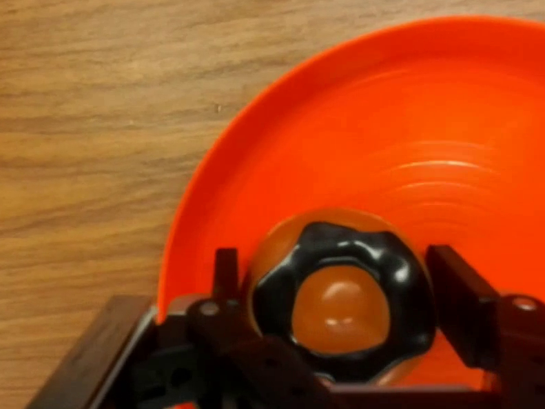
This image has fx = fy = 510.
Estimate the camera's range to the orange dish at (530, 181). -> 6.9 inches
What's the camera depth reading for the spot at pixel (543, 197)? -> 6.9 inches
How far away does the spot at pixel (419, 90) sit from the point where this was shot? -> 7.0 inches
